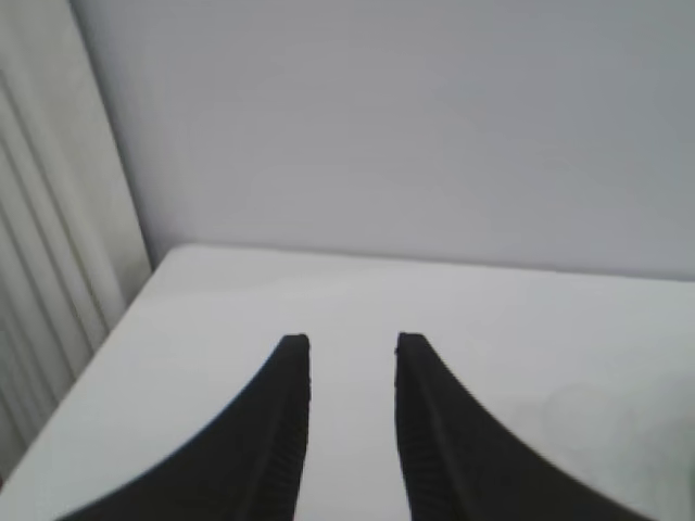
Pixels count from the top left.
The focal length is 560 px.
- Pick the farther one: pixel (637, 373) or pixel (644, 267).
= pixel (644, 267)
- Pick the farther one: pixel (254, 497) or the white ribbed panel @ (43, 272).
= white ribbed panel @ (43, 272)
- Could you work out the distance between pixel (289, 137) and the white ribbed panel @ (43, 272), in centimetres?
= 30.9
- Depth estimate for pixel (289, 137), please. (in centimetres)
= 63.6
- how far away is pixel (641, 210) from the camera in this shot
(in centimetres)
= 61.9
- From this vantage point, how far off is pixel (556, 211), in centimetres?
= 63.7
- From where this photo was taken, how far away is pixel (214, 277), in centimetres?
= 67.7
